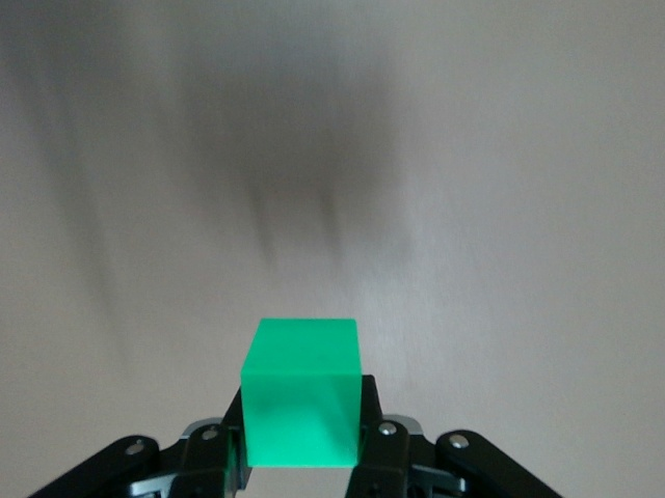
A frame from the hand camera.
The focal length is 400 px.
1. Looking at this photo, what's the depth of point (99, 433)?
It's about 30cm away.
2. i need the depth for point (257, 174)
26cm from the camera.
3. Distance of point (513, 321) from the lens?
It's 27cm away.
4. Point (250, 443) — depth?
Looks like 12cm.
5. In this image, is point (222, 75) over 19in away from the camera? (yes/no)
no
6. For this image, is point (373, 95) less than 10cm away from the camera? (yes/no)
no
